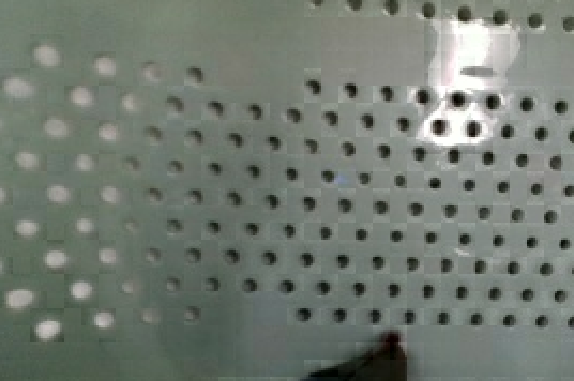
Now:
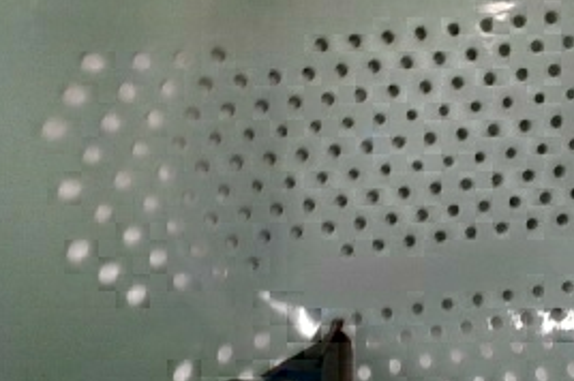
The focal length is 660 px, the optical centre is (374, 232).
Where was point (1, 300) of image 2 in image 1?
out of view
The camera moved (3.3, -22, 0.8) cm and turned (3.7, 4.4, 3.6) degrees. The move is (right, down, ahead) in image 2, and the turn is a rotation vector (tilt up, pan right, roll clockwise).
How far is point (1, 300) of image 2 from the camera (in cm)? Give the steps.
Match in image 1: out of view, so can't triangulate
Depth by eye: about 17.0 cm
